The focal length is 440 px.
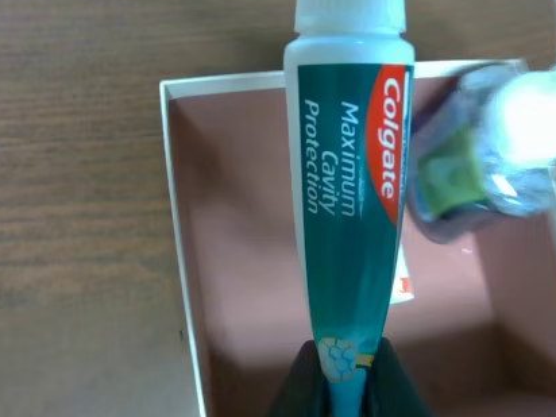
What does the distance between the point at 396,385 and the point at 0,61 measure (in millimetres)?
315

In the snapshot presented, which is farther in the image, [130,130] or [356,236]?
[130,130]

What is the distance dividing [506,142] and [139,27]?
24.6 centimetres

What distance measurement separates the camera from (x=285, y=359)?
0.866 feet

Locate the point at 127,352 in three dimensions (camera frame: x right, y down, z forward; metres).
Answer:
(-0.084, 0.081, 0.259)

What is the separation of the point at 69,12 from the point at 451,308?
0.318 m

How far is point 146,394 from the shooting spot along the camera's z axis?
0.837 feet

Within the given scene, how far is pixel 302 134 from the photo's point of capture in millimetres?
72

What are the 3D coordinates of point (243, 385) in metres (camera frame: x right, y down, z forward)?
(-0.019, 0.103, 0.258)

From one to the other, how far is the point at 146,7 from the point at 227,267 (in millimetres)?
186

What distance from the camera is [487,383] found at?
0.270 meters

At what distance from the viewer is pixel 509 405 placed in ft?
0.794

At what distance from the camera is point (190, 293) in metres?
0.201

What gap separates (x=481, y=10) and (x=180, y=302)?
12.74 inches

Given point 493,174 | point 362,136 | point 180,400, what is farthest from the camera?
point 180,400

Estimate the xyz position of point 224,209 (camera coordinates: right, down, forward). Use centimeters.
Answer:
(-3.2, 0.1, 28.1)

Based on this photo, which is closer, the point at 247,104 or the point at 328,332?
the point at 328,332

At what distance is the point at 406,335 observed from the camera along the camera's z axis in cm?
27.4

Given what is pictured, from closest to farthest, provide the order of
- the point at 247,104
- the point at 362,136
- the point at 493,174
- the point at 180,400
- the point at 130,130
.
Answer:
the point at 362,136 < the point at 493,174 < the point at 247,104 < the point at 180,400 < the point at 130,130

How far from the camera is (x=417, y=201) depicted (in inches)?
10.70

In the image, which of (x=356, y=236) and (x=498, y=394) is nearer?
(x=356, y=236)

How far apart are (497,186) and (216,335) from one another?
0.177 meters

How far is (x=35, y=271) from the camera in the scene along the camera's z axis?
0.265 m
